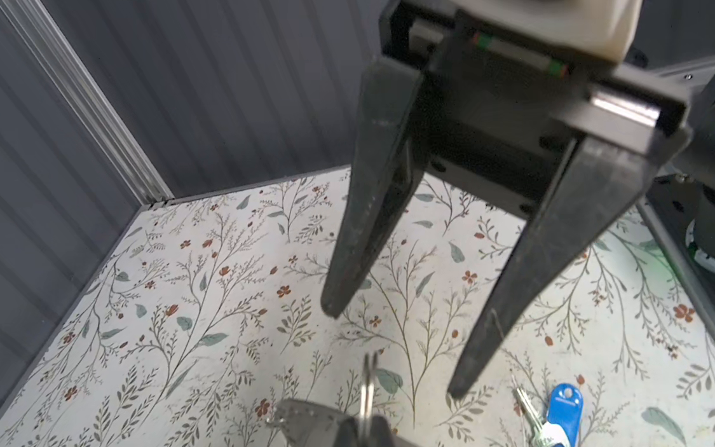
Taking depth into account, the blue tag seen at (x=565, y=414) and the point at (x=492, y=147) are 23 cm apart.
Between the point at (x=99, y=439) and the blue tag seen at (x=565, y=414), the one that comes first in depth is the blue tag seen at (x=565, y=414).
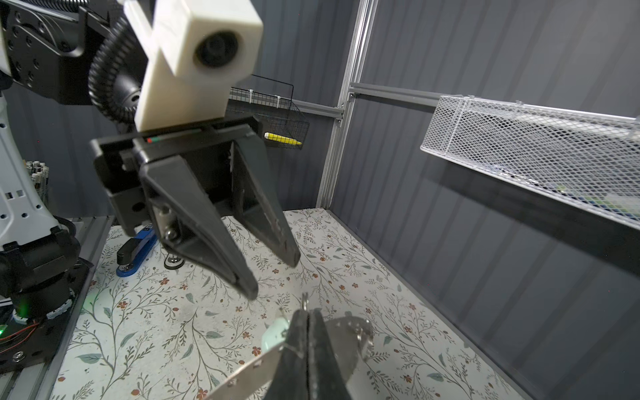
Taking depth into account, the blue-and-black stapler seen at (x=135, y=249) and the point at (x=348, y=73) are 81 cm apart.
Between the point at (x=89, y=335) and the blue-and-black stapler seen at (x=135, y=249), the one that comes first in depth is the point at (x=89, y=335).
